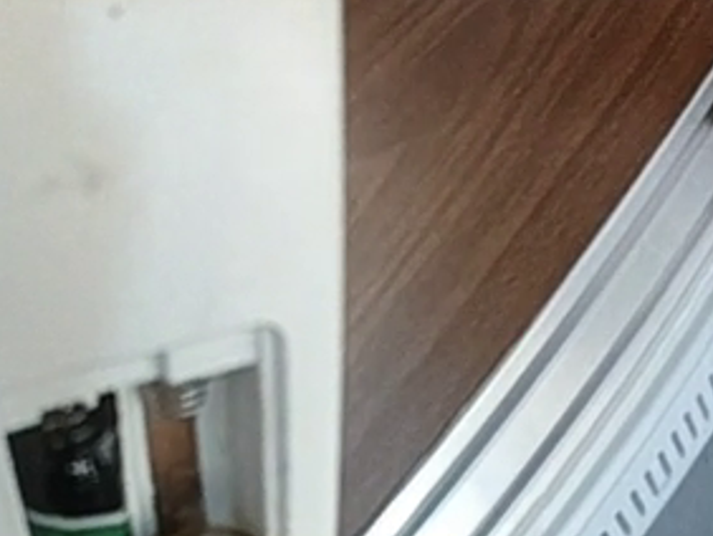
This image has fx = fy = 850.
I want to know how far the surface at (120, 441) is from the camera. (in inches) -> Around 2.5 inches.
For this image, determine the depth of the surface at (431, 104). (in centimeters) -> Around 26.9 centimeters.
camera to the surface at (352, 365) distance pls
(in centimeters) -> Around 26.5 centimeters.
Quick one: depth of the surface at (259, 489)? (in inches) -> Around 2.9 inches.
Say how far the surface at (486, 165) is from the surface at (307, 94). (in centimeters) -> Around 23.2 centimeters.
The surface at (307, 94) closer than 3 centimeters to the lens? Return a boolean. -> False
